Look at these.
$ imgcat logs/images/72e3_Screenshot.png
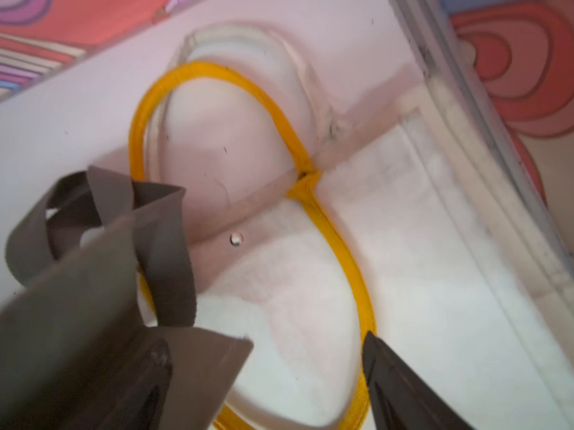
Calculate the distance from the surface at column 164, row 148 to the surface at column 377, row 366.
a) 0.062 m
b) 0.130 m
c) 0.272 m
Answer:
c
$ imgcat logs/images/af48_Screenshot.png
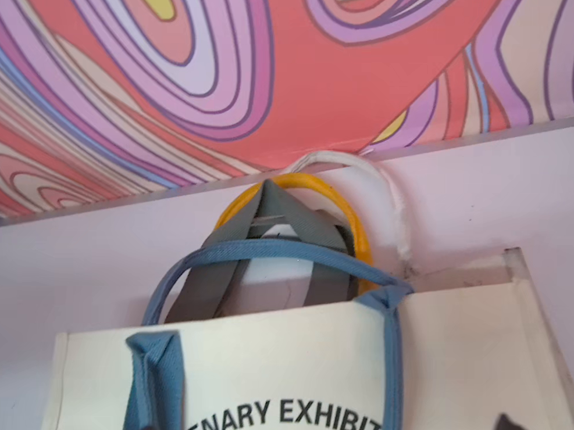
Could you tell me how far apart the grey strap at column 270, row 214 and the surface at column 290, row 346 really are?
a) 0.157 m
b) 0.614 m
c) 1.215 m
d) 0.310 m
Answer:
a
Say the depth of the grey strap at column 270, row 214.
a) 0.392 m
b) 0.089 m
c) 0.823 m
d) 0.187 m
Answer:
a
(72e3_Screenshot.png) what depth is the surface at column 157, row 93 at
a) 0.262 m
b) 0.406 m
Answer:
a
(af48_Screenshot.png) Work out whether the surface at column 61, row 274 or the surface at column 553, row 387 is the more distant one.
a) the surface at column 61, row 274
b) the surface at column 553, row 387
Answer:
a
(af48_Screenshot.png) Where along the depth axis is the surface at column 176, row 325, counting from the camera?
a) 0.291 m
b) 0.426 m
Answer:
a
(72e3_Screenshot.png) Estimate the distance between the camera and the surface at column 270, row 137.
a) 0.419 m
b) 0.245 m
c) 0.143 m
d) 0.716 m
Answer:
b
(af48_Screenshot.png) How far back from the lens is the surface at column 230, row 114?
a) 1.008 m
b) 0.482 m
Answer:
b
